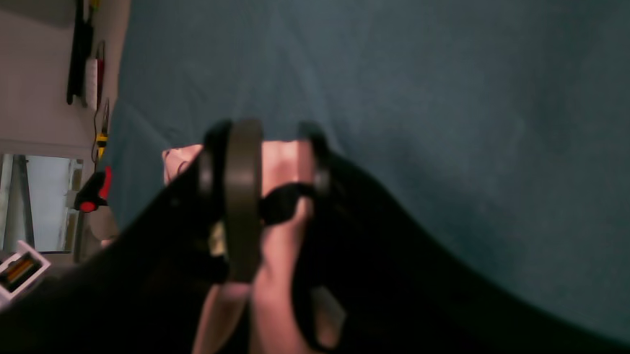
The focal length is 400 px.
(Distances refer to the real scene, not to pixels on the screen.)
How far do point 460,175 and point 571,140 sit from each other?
33 mm

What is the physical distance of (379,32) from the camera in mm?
164

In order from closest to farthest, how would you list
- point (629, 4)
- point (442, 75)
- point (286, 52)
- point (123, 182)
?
point (629, 4) < point (442, 75) < point (286, 52) < point (123, 182)

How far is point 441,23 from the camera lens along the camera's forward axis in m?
0.143

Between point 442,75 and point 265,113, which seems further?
point 265,113

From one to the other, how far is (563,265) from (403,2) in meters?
0.106

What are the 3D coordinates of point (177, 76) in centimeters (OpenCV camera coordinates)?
(-12.9, -9.5, 35.5)

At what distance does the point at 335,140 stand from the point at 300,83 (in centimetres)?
4.3

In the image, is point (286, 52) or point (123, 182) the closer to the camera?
point (286, 52)

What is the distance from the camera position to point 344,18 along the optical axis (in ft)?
0.595

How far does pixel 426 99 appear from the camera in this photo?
5.78 inches

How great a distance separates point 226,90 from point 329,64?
0.113 metres

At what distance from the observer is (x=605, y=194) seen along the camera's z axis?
4.20 inches

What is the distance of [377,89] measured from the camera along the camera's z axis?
16.5 centimetres

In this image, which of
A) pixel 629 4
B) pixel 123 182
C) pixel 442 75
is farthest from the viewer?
pixel 123 182

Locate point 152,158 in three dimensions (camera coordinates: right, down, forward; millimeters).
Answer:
(-170, -20, 400)

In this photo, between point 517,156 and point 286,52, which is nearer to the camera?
point 517,156

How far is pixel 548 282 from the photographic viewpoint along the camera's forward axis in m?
0.118

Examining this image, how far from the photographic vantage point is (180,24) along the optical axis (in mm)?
361

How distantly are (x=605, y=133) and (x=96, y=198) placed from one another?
2.053ft

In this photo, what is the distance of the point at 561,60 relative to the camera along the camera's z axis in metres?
0.114

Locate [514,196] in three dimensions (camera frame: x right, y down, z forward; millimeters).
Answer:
(58, 5, 124)

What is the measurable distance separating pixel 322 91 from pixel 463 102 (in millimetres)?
75
